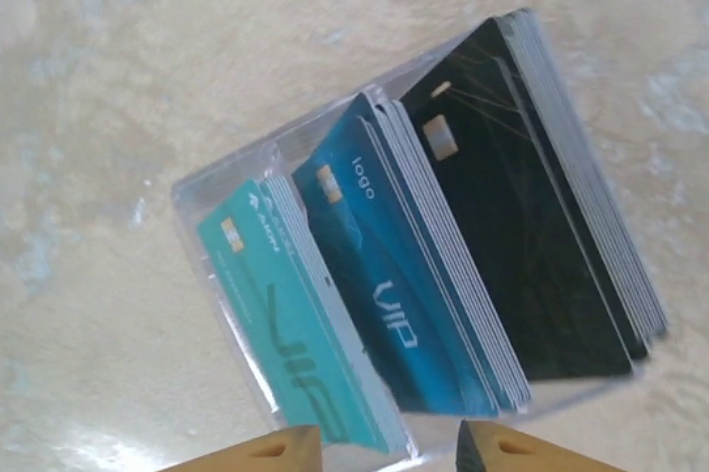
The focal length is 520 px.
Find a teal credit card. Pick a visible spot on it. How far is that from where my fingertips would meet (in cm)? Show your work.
Where the fingertips would meet: at (393, 446), depth ~ 9.4 cm
Teal credit card: at (301, 358), depth ~ 16.2 cm
Forward = object depth - fingertip depth = 16.2 - 9.4 = 6.8 cm
Right of the fingertips ~ -2.8 cm
Down from the fingertips ~ -0.3 cm
Straight-line distance = sqrt(forward**2 + right**2 + down**2) = sqrt(6.8**2 + (-2.8)**2 + (-0.3)**2) = 7.4 cm
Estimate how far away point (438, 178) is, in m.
0.147
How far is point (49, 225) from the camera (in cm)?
19.3
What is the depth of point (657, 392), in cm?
20.2
